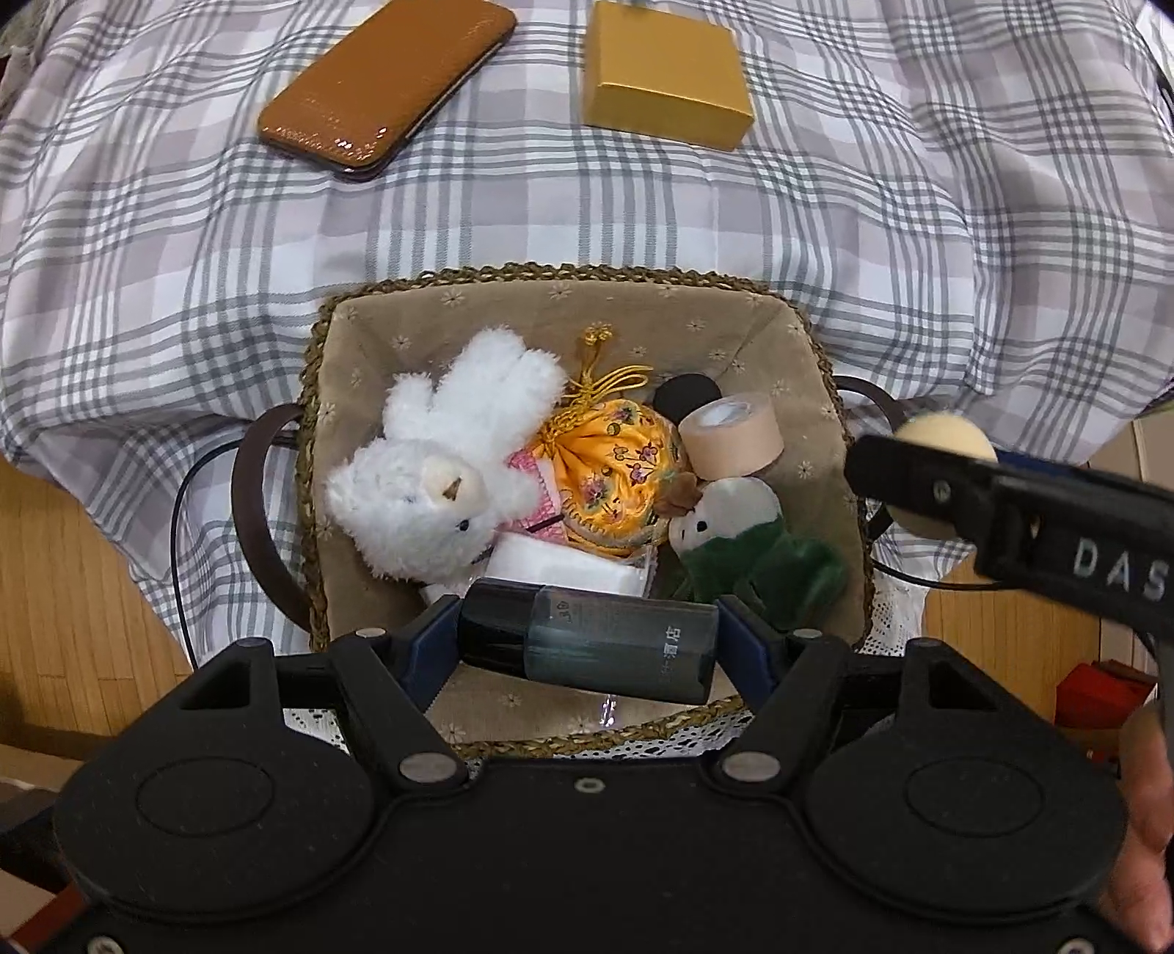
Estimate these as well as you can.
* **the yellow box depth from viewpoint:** 222 mm
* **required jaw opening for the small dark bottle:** 24 mm
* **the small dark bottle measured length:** 64 mm
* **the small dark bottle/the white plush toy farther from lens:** the white plush toy
